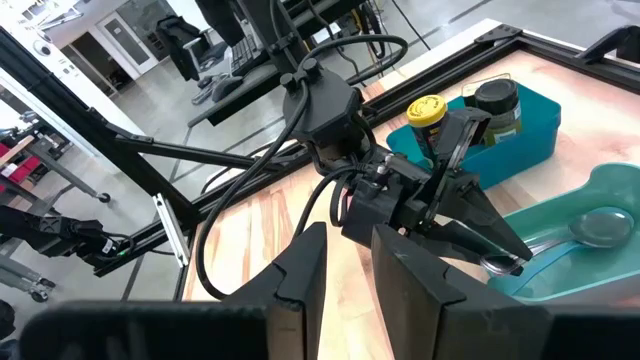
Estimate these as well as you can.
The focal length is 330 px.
What lateral offset do the fingertips have to make up to be aligned with the yellow-lidded bottle?
right: 121 millimetres
Would moving the gripper 700 millimetres in its pointing direction leave it still before the yellow-lidded bottle?
no
Relative to where the hand is now, is the metal spoon at 601,229 left or right?
right
Advance the TCP 100 millimetres along its approach direction: would it remain short of the metal spoon at 601,229?
yes
